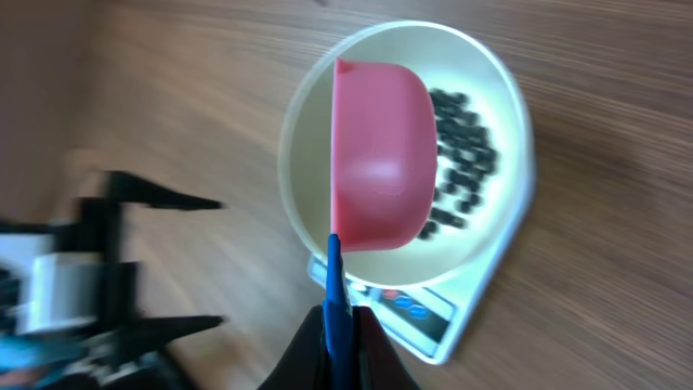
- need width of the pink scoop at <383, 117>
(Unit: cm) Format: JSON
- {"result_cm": 3.5}
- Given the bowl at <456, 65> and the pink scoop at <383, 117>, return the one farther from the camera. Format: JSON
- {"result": "bowl"}
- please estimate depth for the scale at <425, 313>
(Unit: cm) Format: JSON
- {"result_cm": 29.1}
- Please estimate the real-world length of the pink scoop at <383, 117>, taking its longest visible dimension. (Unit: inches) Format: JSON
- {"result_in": 2.6}
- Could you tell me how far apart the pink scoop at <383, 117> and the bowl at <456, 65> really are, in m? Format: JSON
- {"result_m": 0.136}
